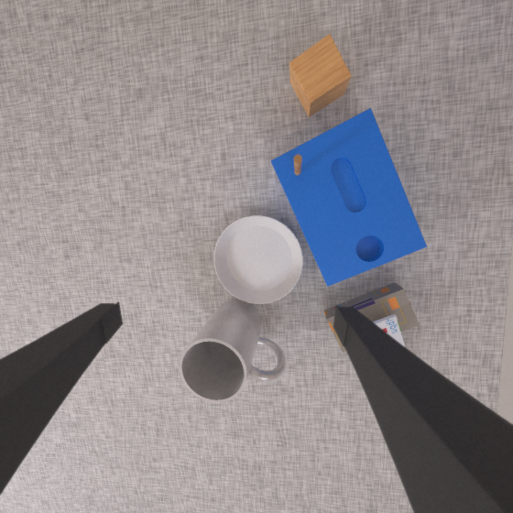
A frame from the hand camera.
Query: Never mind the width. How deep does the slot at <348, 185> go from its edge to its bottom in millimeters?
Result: 4
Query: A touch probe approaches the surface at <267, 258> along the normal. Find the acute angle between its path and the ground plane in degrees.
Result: 90
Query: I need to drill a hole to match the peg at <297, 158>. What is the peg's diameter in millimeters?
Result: 6
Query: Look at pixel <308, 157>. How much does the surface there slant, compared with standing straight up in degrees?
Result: 90
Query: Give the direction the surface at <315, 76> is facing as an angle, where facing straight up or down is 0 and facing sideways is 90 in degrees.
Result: 0
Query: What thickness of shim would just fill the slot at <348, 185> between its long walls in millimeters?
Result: 19
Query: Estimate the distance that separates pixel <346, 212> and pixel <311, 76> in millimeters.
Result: 135
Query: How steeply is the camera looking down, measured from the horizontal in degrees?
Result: 77
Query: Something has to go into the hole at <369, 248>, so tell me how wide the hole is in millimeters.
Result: 25
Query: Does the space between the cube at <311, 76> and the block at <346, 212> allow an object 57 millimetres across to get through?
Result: no
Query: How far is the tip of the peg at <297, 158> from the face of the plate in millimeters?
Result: 67
